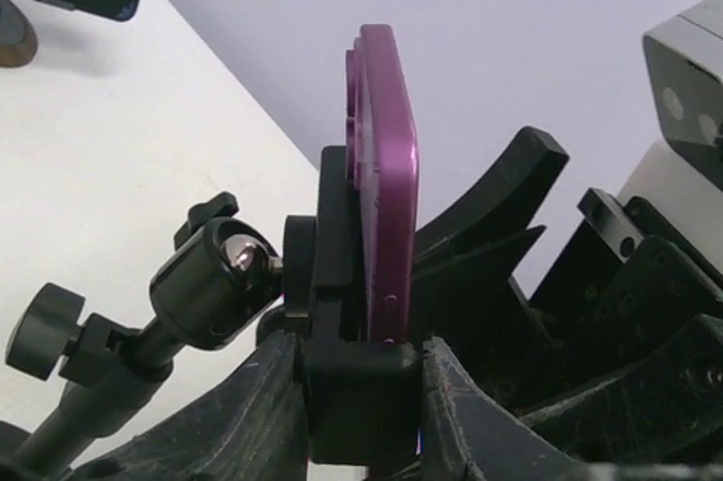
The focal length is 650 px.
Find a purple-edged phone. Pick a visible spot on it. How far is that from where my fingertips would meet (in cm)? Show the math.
Where the fingertips would meet: at (363, 344), depth ~ 14.9 cm
Purple-edged phone: at (382, 152), depth ~ 12.0 cm
Ahead = object depth - fingertip depth = 12.0 - 14.9 = -2.9 cm
Right of the fingertips ~ 0.4 cm
Down from the fingertips ~ -3.8 cm
Distance = sqrt(ahead**2 + right**2 + down**2) = sqrt((-2.9)**2 + 0.4**2 + (-3.8)**2) = 4.8 cm
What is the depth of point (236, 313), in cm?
17.8
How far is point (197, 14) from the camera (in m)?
0.745
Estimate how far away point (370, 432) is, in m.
0.137
